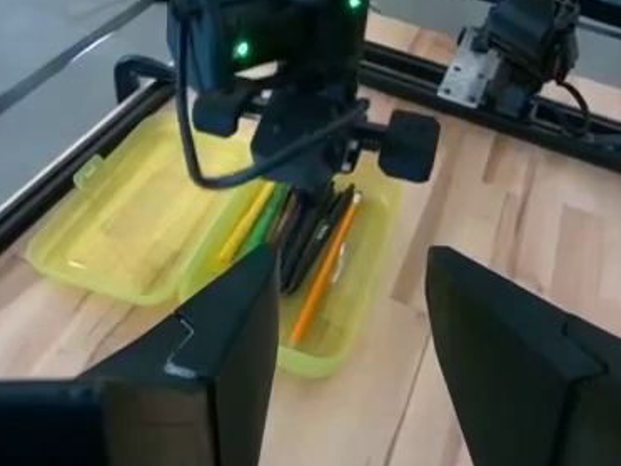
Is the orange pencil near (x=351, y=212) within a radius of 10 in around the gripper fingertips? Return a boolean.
False

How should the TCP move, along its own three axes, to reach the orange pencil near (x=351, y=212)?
Right by 1.3 in, down by 6.2 in and forward by 15.0 in

